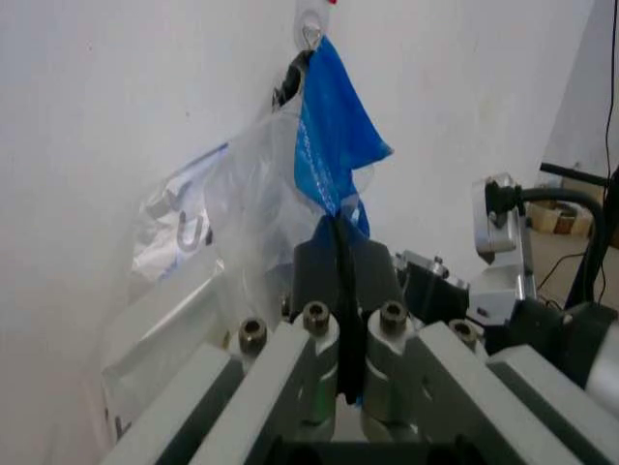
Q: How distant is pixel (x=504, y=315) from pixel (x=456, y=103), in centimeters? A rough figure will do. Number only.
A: 34
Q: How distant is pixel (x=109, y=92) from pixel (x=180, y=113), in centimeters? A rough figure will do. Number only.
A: 6
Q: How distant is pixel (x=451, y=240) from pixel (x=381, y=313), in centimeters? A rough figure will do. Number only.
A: 52
